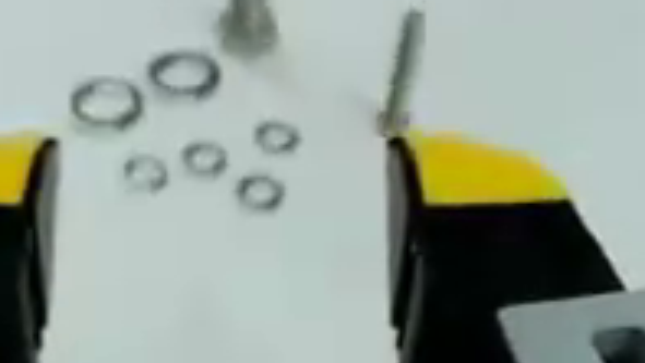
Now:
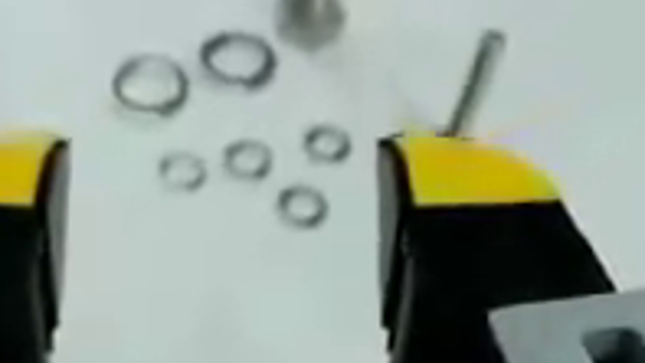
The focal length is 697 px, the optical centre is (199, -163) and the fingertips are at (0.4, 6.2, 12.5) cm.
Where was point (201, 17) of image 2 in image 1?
[146, 40]
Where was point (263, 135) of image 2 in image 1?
[216, 136]
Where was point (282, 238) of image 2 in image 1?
[244, 222]
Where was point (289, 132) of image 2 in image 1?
[240, 131]
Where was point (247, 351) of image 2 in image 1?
[225, 329]
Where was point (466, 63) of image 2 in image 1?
[393, 51]
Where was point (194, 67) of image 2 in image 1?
[145, 83]
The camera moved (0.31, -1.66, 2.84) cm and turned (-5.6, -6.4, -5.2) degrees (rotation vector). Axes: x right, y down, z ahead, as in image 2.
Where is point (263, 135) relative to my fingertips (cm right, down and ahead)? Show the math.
Same point in image 1: (216, 136)
Lens distortion: noticeable, but triangulation still works here
With the camera's turn undone = (216, 136) rotated by (5.6, 6.4, 5.2) degrees = (269, 64)
Disparity in y = 64 - 135 = -71 px
Pixels from centre = 64 - (-163) = 227 px
Depth = (focal length * move down - pixels from centre * move ahead) / disparity = (697 * (-1.66) - 227 * 2.84) / (-71) = (-1157.02 - 644.68) / (-71) = -1801.7 / (-71) = 25.4 cm
Right of the camera: about 2.5 cm
Down from the camera: about 11.7 cm
Offset = (right, down, depth) - fingertips = (2.5, 11.7, 25.4) - (0.4, 6.2, 12.5) = (2.1, 5.5, 12.9) cm
If I closed now, would that point be between the fingertips? no
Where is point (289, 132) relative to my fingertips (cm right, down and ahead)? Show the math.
Same point in image 1: (240, 131)
Lens distortion: noticeable, but triangulation still works here
With the camera's turn undone = (240, 131) rotated by (5.6, 6.4, 5.2) degrees = (293, 62)
Disparity in y = 62 - 132 = -70 px
Pixels from centre = 62 - (-163) = 225 px
Depth = (focal length * move down - pixels from centre * move ahead) / disparity = (697 * (-1.66) - 225 * 2.84) / (-70) = (-1157.02 - 639) / (-70) = -1796.02 / (-70) = 25.7 cm
Right of the camera: about 3.6 cm
Down from the camera: about 11.7 cm
Offset = (right, down, depth) - fingertips = (3.6, 11.7, 25.7) - (0.4, 6.2, 12.5) = (3.2, 5.5, 13.2) cm
If I closed now, would that point be between the fingertips? no
